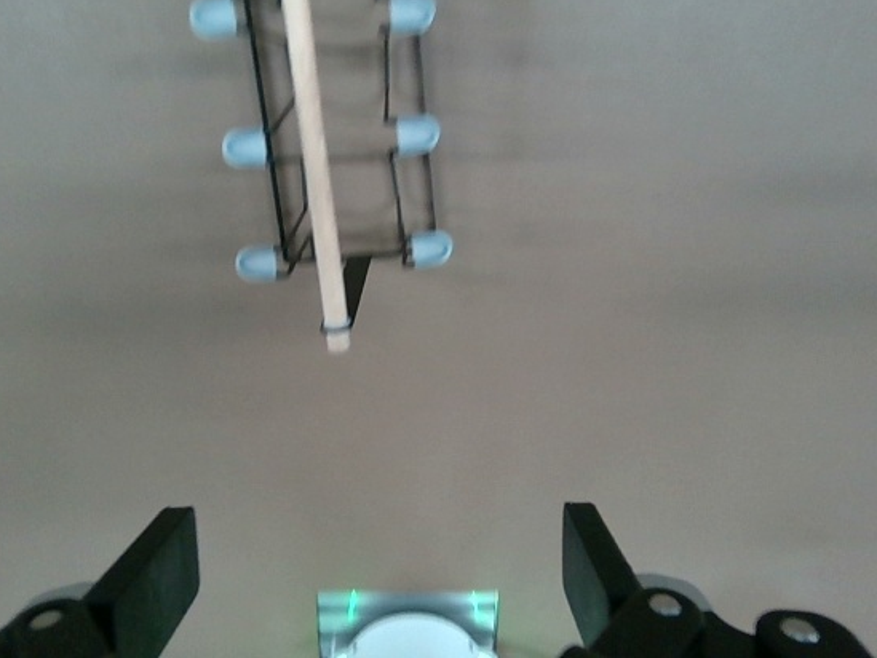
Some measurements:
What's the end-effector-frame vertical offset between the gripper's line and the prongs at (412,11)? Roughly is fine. Up by 20 cm.
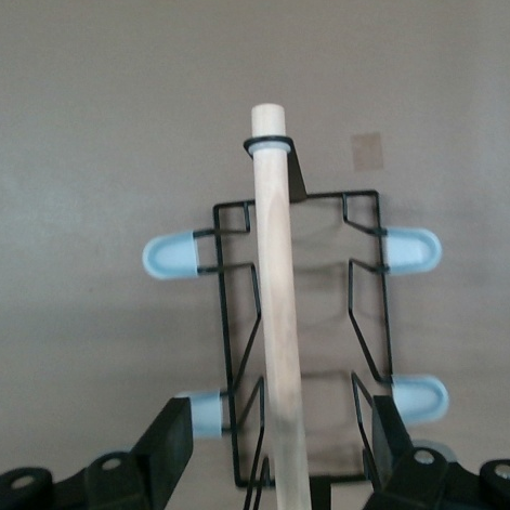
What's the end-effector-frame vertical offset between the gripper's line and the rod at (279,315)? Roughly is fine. Up by 4 cm.
